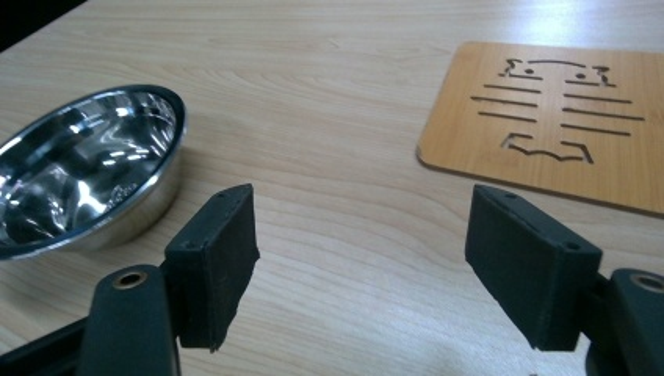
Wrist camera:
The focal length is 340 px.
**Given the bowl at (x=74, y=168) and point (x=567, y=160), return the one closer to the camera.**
point (x=567, y=160)

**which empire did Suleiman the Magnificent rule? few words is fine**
The Ottoman Empire

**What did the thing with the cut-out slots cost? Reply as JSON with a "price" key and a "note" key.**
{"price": null, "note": "can't tell the price from a photo"}

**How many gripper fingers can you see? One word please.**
Two

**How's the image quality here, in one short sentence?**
It's a bit soft and grainy, but the main objects are easy to make out.

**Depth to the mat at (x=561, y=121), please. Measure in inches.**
8.1

